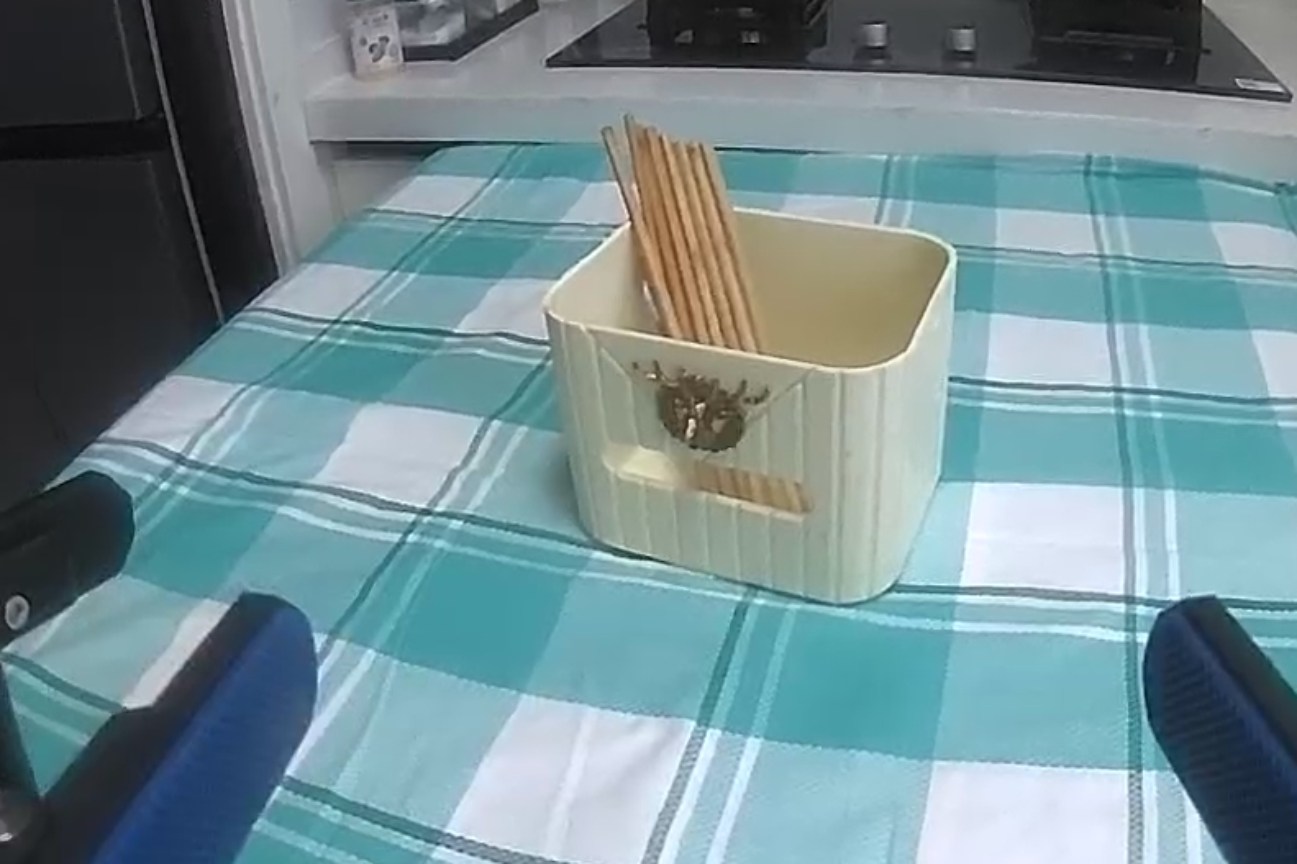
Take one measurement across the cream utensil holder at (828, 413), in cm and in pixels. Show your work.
Physical span ≈ 17.5 cm
Edge pixels: (719, 575), (763, 213)
Span in pixels = √((763 - 719)² + (575 - 213)²) = 365 px
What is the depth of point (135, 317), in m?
1.10
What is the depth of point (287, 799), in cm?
33.1
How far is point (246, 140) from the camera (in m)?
0.94
